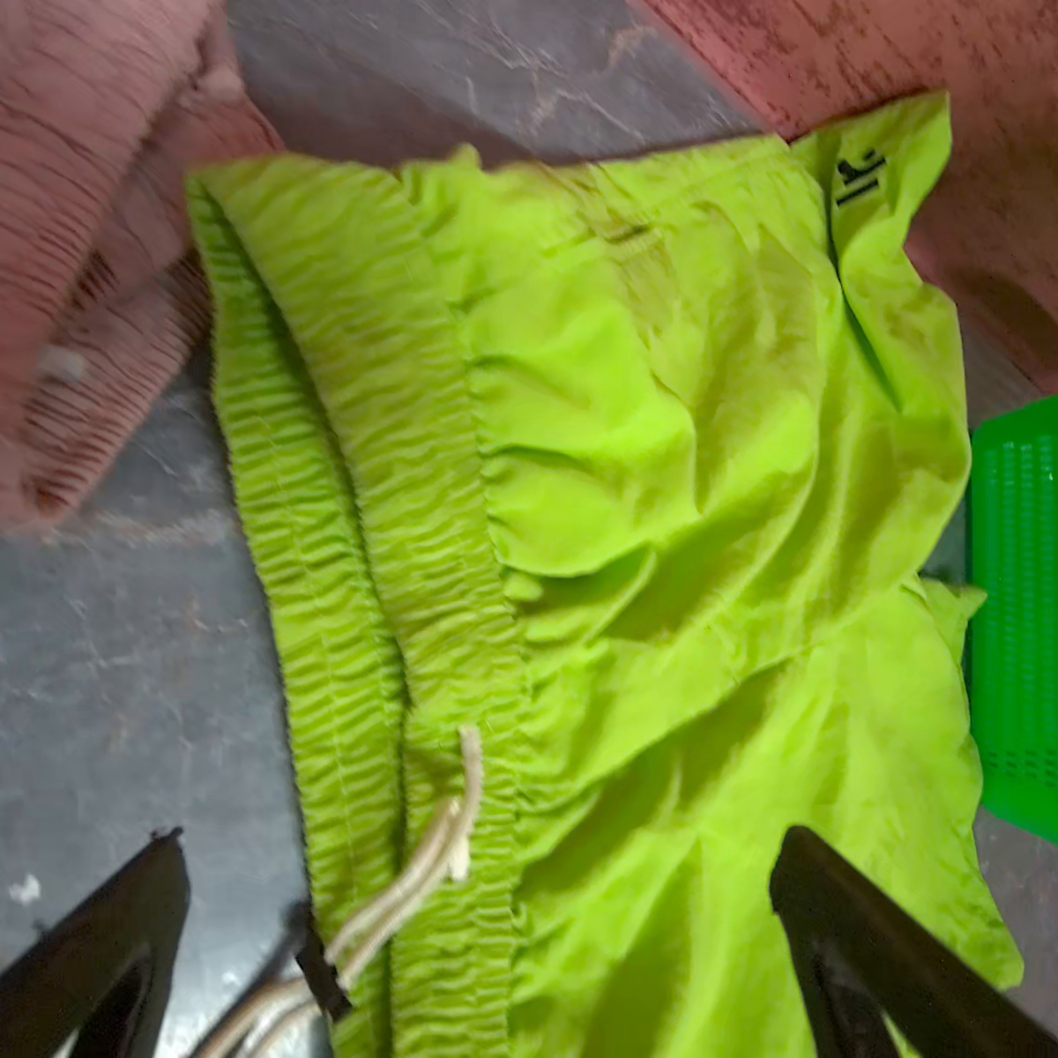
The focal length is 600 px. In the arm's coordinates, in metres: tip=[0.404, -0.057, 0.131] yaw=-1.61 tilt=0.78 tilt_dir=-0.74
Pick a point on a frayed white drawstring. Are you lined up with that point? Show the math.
Frayed white drawstring: pixel (286, 1004)
Where the gripper would land if lowered straight down: (275, 724)
Gap right in the picture ≈ 0.005 m
Gap up in the picture ≈ -0.082 m
Picture right, in the arm's axes = (cos(yaw), sin(yaw)) = (cos(-1.61), sin(-1.61)) = (-0.039, -0.999)
Picture up, in the arm's axes = (-sin(yaw), cos(yaw)) = (0.999, -0.039)
Move = gap right × picture right + gap up × picture up = 0.005 × (-0.039, -0.999) + (-0.082) × (0.999, -0.039) = (-0.082, -0.002) m
New position = tip + move = (0.404, -0.057) + (-0.082, -0.002) = (0.322, -0.059) m
Length of the move = √((-0.082)² + (-0.002)²) = 0.082 m
Lined up (within 0.02 m)? 0.082 ≥ 0.02, so no
